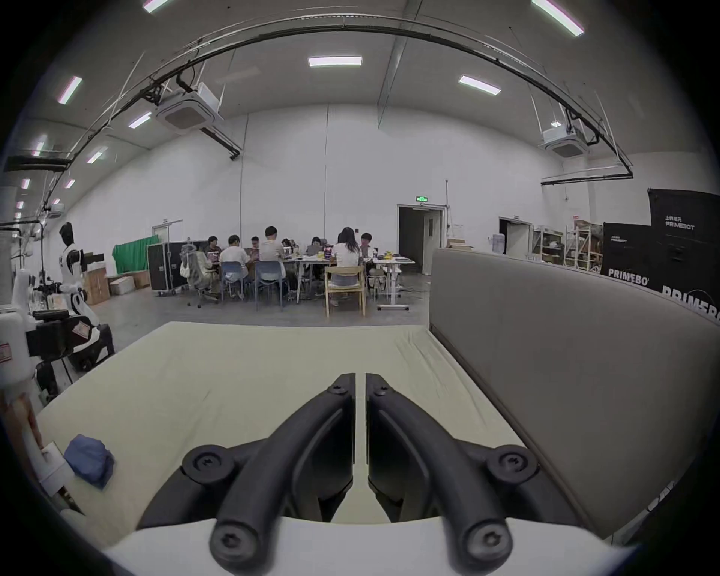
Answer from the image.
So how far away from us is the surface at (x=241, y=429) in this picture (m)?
0.498 metres
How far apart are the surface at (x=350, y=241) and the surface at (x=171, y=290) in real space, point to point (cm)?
463.3 centimetres
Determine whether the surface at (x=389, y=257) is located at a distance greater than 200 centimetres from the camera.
Yes
